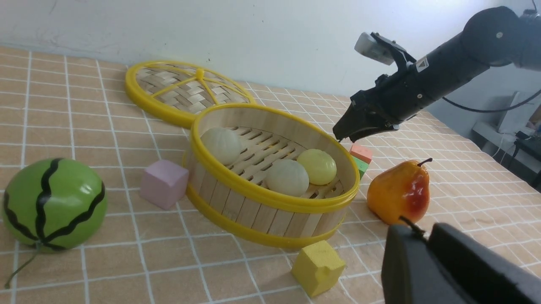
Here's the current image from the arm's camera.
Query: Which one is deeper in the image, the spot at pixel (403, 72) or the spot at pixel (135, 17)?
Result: The spot at pixel (135, 17)
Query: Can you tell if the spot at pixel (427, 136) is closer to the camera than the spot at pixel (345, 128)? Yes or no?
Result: No
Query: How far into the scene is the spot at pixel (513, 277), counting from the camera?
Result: Roughly 8.8cm
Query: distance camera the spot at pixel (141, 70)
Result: Roughly 65.2cm
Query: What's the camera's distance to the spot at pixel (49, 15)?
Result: Roughly 62.1cm
